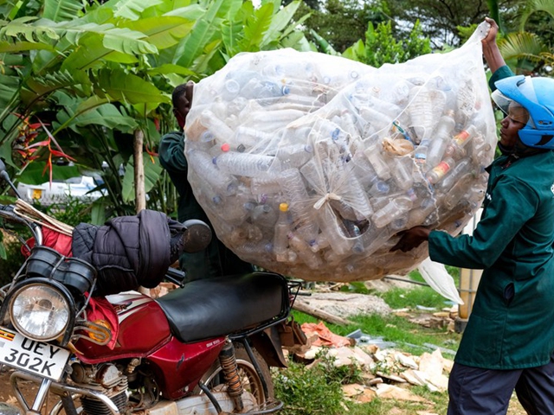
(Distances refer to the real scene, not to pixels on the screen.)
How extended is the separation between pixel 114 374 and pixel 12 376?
1.30 ft

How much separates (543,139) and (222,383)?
6.07 feet

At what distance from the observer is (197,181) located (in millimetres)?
3311

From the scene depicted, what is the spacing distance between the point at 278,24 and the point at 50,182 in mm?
2584

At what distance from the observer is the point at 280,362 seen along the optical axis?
4.06m

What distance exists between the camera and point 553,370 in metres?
3.24

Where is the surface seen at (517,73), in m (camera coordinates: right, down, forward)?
(4.59, -2.57, 14.44)

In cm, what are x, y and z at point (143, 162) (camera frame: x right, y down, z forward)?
(-103, -34, 577)

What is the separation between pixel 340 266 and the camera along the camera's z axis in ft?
10.6

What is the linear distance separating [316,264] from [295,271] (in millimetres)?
160

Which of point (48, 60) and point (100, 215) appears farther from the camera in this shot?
point (100, 215)

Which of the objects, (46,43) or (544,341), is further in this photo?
(46,43)

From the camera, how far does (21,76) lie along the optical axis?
5.44 m

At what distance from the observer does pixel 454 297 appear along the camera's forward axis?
386 centimetres

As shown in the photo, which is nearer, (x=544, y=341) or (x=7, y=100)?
(x=544, y=341)

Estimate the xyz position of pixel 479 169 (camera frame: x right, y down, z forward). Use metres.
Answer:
(0.87, -0.16, 3.22)

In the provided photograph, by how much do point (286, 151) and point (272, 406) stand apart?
1.43 metres

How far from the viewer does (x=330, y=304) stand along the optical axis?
8195 mm

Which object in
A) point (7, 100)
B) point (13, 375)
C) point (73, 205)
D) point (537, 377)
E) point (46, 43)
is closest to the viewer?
point (13, 375)

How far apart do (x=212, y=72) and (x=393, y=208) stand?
3681 millimetres

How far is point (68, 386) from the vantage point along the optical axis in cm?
275

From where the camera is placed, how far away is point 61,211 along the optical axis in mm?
8013

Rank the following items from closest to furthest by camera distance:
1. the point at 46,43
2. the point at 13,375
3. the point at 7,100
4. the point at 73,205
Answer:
1. the point at 13,375
2. the point at 46,43
3. the point at 7,100
4. the point at 73,205
